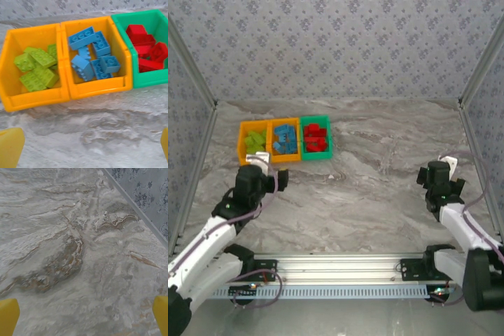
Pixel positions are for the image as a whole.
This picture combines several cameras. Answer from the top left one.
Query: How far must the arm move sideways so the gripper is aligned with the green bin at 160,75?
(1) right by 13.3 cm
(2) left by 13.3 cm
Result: 1
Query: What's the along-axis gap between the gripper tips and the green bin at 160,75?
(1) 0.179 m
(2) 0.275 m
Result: 1
